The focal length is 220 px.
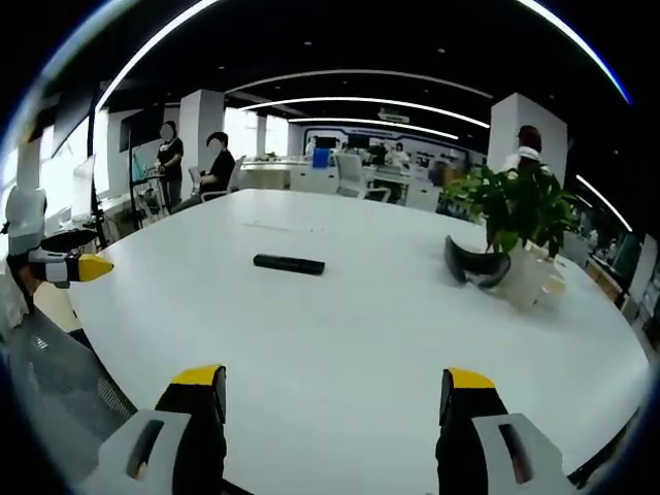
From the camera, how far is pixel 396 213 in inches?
35.31

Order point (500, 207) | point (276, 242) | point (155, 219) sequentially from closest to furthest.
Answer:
point (500, 207), point (276, 242), point (155, 219)

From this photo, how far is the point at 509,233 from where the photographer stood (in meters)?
0.357

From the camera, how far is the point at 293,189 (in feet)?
8.926

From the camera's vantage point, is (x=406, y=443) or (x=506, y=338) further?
(x=506, y=338)

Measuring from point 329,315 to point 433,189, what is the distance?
8.213ft

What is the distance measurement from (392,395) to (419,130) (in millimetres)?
5735

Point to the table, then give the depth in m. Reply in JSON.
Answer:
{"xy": [352, 340], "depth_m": 0.281}

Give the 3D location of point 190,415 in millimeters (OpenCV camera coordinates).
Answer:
(-60, 64, 62)

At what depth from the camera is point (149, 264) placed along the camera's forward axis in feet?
1.325

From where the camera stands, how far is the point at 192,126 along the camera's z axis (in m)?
2.418

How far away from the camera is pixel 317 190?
102.94 inches

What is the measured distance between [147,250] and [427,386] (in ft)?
2.385

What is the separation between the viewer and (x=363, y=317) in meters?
0.325

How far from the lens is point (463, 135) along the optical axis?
12.674ft

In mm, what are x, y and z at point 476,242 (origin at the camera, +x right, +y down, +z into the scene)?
(544, -84, 679)

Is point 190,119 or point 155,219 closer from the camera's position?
point 155,219

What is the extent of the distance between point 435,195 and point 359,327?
98.32 inches

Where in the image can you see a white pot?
(521, 276)
